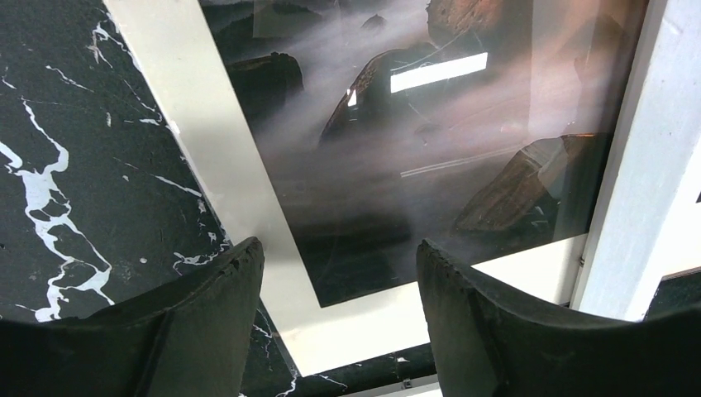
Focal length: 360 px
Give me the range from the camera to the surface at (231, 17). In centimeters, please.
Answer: 10.6 cm
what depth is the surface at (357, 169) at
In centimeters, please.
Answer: 13.8 cm
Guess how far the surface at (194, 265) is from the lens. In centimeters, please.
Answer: 15.4 cm
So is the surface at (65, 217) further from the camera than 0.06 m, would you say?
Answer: yep
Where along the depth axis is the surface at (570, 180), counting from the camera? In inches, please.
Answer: 6.1 in
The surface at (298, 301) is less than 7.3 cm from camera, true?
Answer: nope
